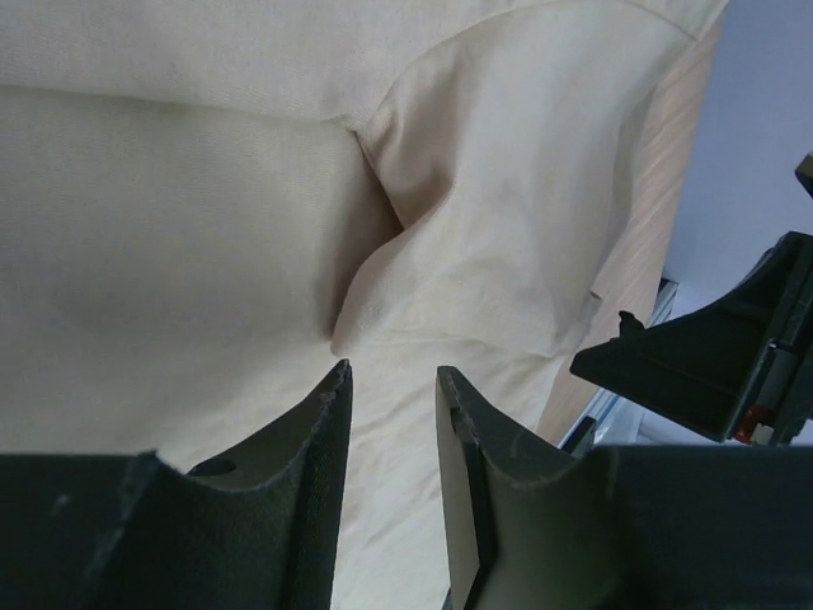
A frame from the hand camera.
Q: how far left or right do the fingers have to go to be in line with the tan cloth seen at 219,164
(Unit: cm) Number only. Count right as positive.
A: -4.1
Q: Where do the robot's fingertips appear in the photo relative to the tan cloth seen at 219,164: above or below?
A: below
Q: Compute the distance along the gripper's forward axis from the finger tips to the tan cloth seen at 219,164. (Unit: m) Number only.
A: 0.020
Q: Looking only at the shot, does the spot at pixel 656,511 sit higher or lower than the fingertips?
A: lower
